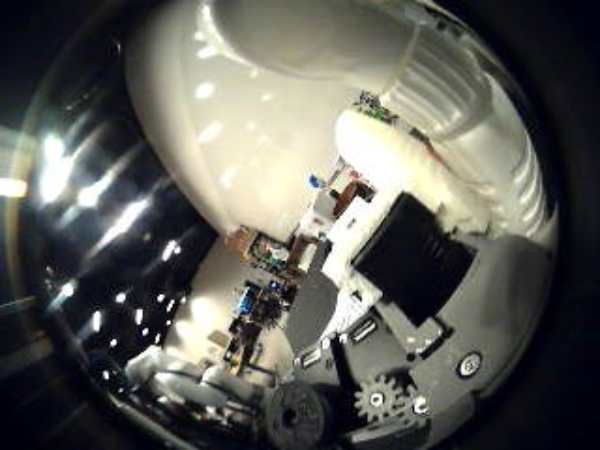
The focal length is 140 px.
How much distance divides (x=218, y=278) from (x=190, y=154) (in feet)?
17.00

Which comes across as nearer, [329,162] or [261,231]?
[329,162]

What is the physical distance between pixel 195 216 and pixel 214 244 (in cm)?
211.1

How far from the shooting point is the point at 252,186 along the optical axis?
1.43 m

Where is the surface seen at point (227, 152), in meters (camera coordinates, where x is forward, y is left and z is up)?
(1.125, 0.642, 0.622)

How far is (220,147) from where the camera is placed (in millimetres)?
1096

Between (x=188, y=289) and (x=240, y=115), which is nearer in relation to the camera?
(x=240, y=115)

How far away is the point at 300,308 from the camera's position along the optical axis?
62.5 centimetres

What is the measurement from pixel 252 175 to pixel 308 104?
2.855 feet

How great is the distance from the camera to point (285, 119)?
0.68m

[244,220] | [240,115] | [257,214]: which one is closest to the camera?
[240,115]

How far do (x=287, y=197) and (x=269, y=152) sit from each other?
1.569ft

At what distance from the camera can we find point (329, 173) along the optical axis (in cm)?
88.9

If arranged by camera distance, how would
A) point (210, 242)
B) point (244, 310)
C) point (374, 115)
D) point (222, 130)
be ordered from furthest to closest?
point (210, 242), point (244, 310), point (222, 130), point (374, 115)

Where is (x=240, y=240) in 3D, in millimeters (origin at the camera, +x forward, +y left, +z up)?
(2423, 1033, -352)

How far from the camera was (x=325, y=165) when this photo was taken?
851mm

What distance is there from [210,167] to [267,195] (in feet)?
2.71

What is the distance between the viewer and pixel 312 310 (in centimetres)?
50.9

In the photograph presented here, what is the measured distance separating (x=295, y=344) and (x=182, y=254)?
549.0cm

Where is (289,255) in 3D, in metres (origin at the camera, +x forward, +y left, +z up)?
(1.553, 0.099, -0.386)

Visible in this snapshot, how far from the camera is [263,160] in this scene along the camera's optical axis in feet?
3.42

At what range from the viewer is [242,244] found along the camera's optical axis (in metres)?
2.39

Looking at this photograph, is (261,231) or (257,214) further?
(261,231)
